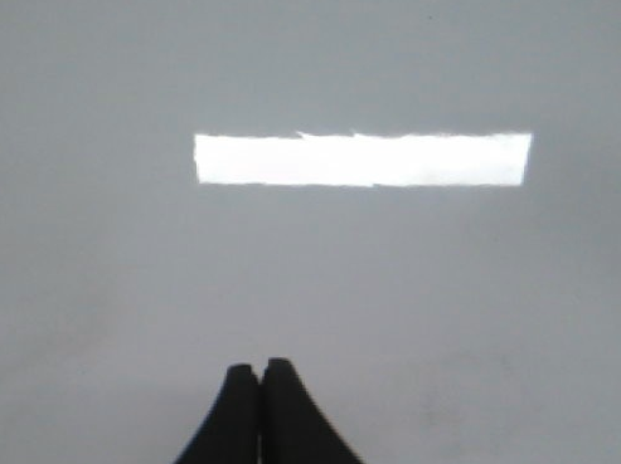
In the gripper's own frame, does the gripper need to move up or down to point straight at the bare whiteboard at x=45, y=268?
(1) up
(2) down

2

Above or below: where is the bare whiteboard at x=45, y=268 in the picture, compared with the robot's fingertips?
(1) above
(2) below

1

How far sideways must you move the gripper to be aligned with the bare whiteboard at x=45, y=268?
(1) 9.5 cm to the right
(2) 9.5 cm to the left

2

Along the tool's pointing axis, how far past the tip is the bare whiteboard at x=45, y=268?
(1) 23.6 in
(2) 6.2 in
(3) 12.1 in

2

